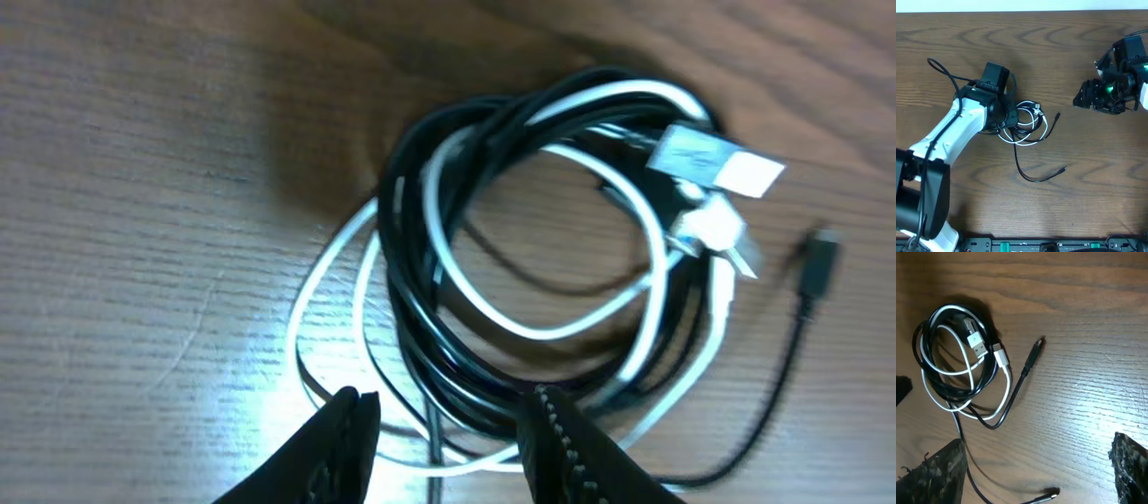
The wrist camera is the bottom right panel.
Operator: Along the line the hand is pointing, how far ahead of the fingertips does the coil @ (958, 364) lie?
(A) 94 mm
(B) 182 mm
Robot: B
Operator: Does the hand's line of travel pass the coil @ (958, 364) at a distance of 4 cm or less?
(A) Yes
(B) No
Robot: B
